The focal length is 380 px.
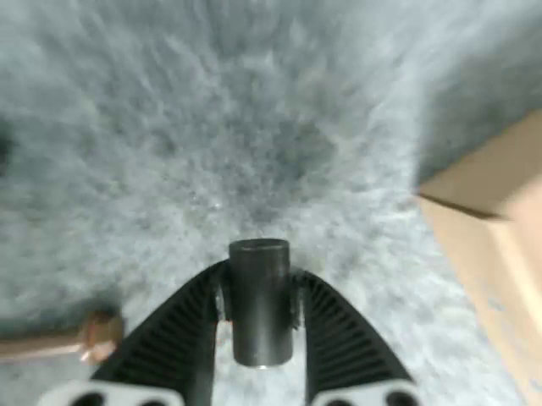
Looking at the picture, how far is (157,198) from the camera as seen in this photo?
0.14m

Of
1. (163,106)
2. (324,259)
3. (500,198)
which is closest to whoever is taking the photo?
(500,198)

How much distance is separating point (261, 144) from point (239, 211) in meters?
0.03

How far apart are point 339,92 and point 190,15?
0.06 metres

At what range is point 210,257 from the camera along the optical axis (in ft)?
0.49

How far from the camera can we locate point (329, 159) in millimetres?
147

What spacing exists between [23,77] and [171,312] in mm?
96

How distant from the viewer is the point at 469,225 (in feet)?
0.40

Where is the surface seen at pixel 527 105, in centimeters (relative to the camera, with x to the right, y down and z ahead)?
(9.8, -3.9, 15.2)

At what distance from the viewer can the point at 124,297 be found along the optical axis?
0.490 feet

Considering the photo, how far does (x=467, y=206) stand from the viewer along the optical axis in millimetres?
120

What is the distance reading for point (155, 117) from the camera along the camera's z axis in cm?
13.5

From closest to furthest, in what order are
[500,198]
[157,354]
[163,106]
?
1. [157,354]
2. [500,198]
3. [163,106]

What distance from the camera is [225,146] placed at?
0.14 meters

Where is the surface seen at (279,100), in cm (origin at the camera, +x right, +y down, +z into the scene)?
(-0.1, -3.8, 13.9)

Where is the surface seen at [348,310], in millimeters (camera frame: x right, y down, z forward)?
(18, 29, 101)

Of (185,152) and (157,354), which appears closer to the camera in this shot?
(157,354)

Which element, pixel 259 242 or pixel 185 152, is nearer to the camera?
pixel 259 242

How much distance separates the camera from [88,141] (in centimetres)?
13.5

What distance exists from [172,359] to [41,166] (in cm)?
9.2

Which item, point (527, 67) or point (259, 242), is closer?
point (259, 242)

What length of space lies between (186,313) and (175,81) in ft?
0.26

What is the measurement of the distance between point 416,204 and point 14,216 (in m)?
0.15
